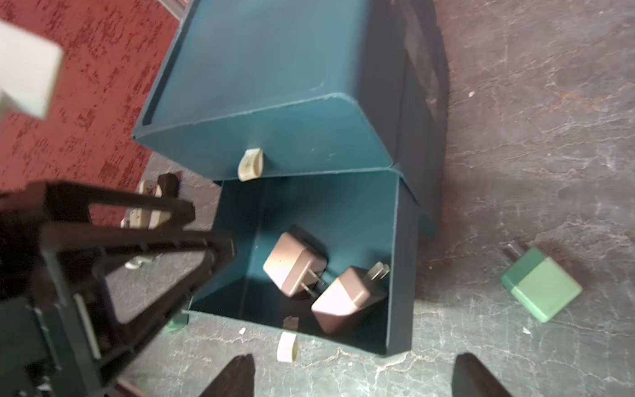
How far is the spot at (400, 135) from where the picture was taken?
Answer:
20.0 cm
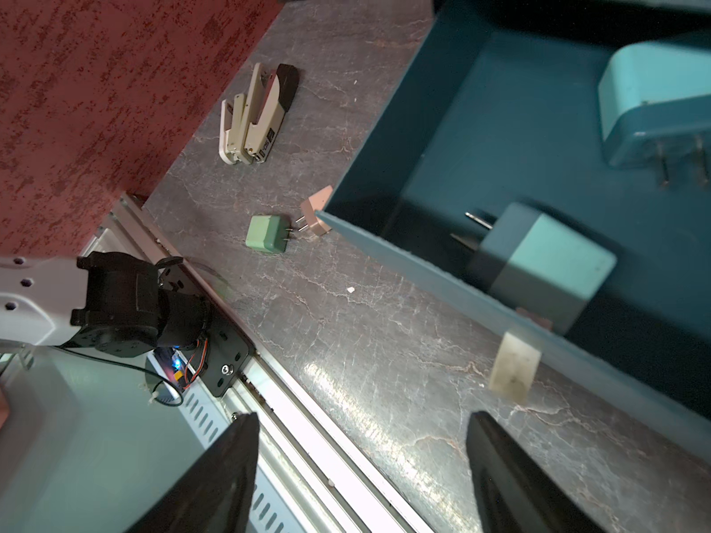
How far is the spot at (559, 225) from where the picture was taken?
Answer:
12.4 cm
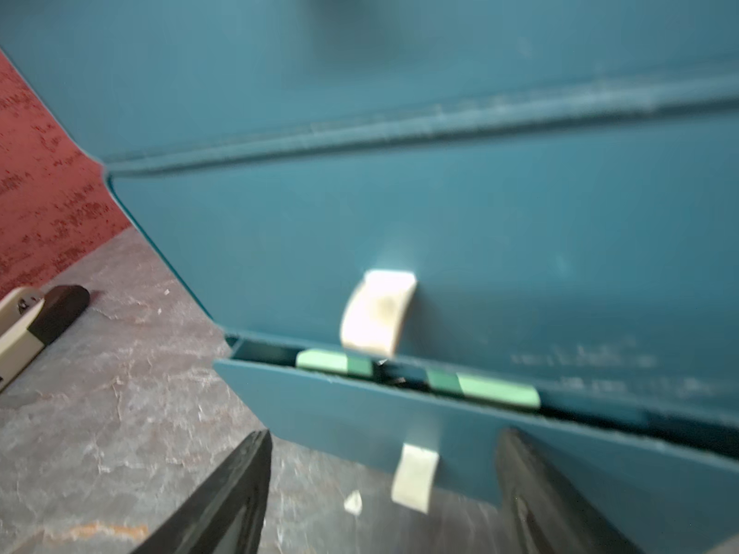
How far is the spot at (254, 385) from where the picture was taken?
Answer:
14.0 cm
